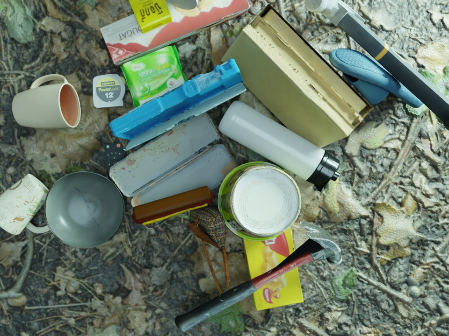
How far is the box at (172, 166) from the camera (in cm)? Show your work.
Edges: (121, 192), (219, 134)
Real size ≈ 21.7 cm
Apparent size = sqrt((219 - 121)^2 + (192 - 134)^2) = 114 px
Focal length ≈ 430 px
Distance = focal length * real size / apparent size = 430 * 21.7 / 114 = 81.9 cm
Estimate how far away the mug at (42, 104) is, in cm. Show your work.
Edges: (11, 105), (80, 104)
Real size ≈ 13.0 cm
Apparent size = sqrt((80 - 11)^2 + (105 - 104)^2) = 69 px
Distance = focal length * real size / apparent size = 430 * 13.0 / 69 = 81.0 cm
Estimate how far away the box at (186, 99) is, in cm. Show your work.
Edges: (115, 136), (240, 72)
Real size ≈ 25.3 cm
Apparent size = sqrt((240 - 115)^2 + (136 - 72)^2) = 140 px
Distance = focal length * real size / apparent size = 430 * 25.3 / 140 = 77.7 cm
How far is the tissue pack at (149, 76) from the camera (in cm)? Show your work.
Edges: (127, 85), (181, 64)
Real size ≈ 10.9 cm
Apparent size = sqrt((181 - 127)^2 + (85 - 64)^2) = 58 px
Distance = focal length * real size / apparent size = 430 * 10.9 / 58 = 80.8 cm
